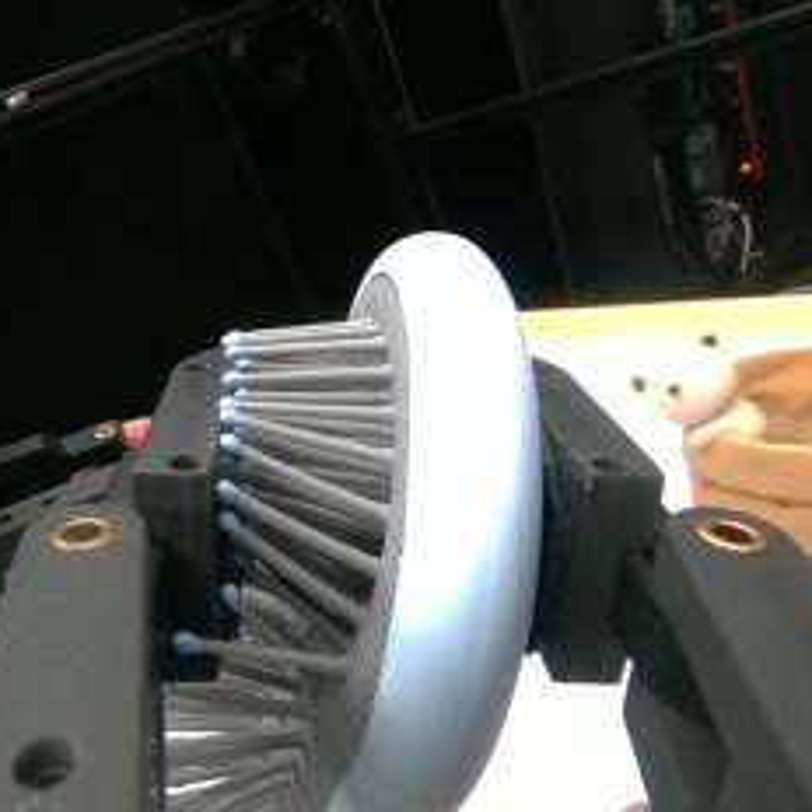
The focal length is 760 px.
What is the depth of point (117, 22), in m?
1.268
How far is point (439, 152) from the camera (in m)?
1.506
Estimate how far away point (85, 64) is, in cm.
115.4
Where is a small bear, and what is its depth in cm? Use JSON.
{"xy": [698, 400], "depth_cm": 23.7}
